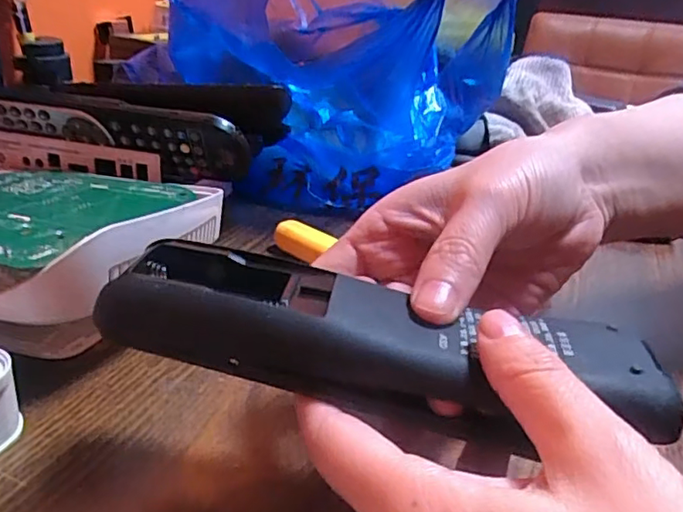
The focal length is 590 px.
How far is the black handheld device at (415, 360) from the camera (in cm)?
17.4
